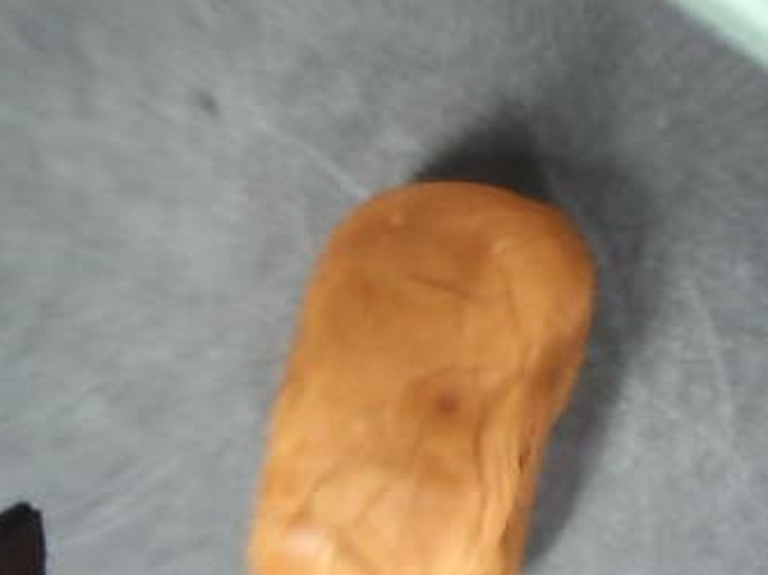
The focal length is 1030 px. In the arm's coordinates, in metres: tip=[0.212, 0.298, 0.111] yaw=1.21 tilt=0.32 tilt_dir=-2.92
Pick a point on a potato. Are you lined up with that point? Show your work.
Potato: at (424, 431)
Going straight down, the gripper lands at: (463, 449)
Error right in the picture ≈ -0.006 m
Error up in the picture ≈ 0.003 m
Picture right, in the arm's axes = (cos(yaw), sin(yaw)) = (cos(1.21), sin(1.21)) = (0.353, 0.936)
Picture up, in the arm's axes = (-sin(yaw), cos(yaw)) = (-0.936, 0.353)
Move = error right · picture right + error up · picture up = -0.006 · (0.353, 0.936) + 0.003 · (-0.936, 0.353) = (-0.005, -0.005) m
New position = tip + move = (0.212, 0.298) + (-0.005, -0.005) = (0.207, 0.293) m
Distance to move = √((-0.005)² + (-0.005)²) = 0.007 m
Lined up (within 0.02 m)? 0.007 < 0.02, so yes
